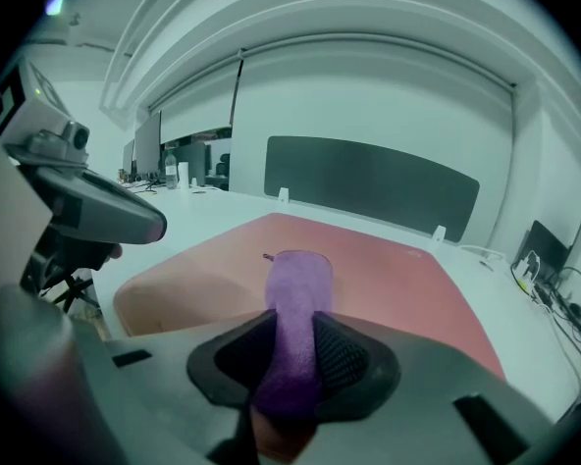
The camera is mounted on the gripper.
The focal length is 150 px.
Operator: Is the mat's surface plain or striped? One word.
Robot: Plain
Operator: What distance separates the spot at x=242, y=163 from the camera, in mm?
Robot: 918mm.
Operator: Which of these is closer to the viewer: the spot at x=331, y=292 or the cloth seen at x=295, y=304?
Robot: The cloth seen at x=295, y=304.
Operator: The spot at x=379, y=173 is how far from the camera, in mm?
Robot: 410mm.
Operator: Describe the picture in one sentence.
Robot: A gripper with black fingers holds a soft purple item, probably a cloth, over a pinkish-red mat on a white desk, with a grey divider panel behind it and another robotic device on the left.
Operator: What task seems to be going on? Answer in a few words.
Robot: Handling a purple cloth
